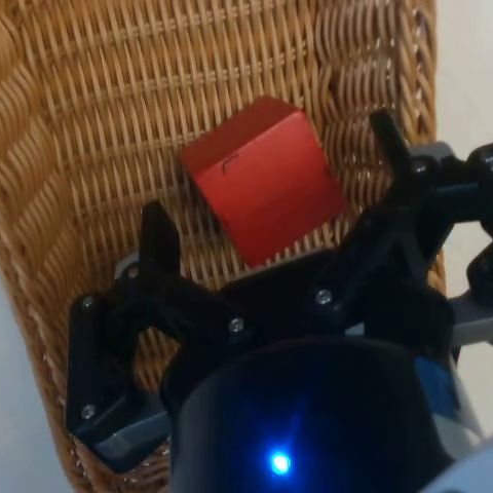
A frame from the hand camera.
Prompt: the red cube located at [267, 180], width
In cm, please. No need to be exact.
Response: around 5 cm

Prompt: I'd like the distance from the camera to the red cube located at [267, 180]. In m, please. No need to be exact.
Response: around 0.25 m

